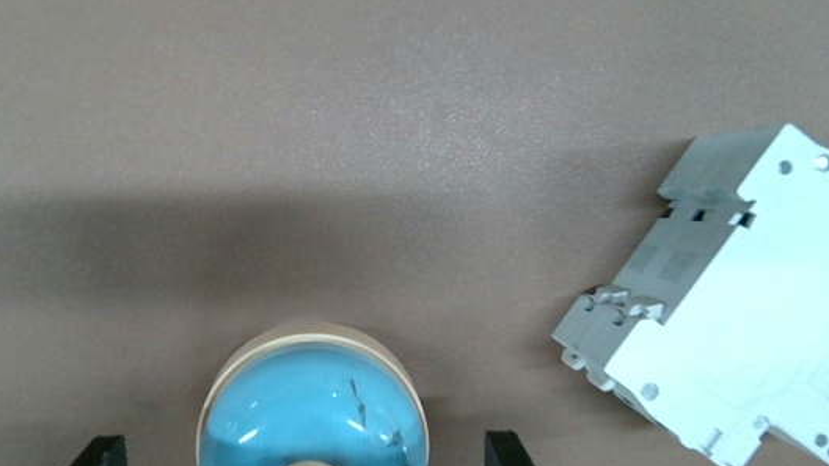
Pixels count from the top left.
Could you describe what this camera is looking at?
The camera looks at a plain brownish surface with soft shadows across it. A round, glossy blue object with a pale rim is partly in view at the bottom, and a white and grey plastic device that looks like a circuit breaker lies at the right. Two dark gripper tips show at the bottom edge.
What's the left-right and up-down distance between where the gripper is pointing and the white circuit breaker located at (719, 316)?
Right by 0.097 metres and up by 0.041 metres
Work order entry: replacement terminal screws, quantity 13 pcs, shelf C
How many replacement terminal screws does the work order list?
13 pcs
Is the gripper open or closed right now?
It is open, with its two dark tips well apart.
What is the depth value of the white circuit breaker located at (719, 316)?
~0.140 metres
